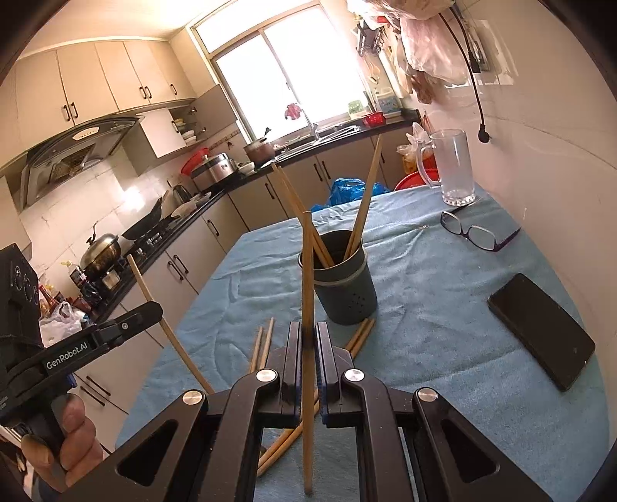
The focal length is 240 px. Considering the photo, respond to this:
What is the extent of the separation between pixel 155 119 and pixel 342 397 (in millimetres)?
2046

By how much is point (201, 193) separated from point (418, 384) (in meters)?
1.863

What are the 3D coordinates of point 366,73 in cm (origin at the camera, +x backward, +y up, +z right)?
(-130.9, 146.8, 47.6)

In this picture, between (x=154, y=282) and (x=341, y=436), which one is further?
(x=154, y=282)

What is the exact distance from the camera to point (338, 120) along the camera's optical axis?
66.99 inches

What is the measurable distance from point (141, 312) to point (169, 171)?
2.122m

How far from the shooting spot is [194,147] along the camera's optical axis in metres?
1.901

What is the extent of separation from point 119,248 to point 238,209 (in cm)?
94.2

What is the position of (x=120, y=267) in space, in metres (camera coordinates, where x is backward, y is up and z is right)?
(-0.966, -0.003, -0.961)

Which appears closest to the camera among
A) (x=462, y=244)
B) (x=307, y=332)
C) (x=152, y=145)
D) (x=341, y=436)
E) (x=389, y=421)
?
(x=389, y=421)

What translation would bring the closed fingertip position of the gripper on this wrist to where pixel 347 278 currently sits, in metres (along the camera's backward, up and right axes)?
(-0.130, 0.024, 0.047)

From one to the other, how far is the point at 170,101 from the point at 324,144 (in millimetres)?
1347

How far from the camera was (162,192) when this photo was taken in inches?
65.81

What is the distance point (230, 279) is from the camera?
54.6 centimetres

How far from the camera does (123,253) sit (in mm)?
1267

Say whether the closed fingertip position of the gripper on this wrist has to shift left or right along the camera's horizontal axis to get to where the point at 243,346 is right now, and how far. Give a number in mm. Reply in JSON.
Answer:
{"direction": "left", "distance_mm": 95}

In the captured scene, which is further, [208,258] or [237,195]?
[237,195]

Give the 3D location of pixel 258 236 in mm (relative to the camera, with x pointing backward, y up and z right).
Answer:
(-686, 89, -135)

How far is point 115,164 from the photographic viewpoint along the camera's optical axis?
4.034ft

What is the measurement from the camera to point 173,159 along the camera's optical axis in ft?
5.875

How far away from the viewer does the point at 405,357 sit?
0.763 feet

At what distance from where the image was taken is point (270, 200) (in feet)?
5.364

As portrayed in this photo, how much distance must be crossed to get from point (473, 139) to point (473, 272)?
0.603 m

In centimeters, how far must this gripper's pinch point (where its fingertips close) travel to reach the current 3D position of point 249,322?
28.5

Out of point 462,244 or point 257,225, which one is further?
point 257,225

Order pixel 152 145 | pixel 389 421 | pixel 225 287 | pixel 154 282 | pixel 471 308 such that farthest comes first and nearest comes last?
pixel 152 145, pixel 154 282, pixel 225 287, pixel 471 308, pixel 389 421

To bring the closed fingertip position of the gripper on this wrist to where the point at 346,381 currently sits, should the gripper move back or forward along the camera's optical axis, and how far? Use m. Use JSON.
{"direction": "back", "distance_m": 0.056}
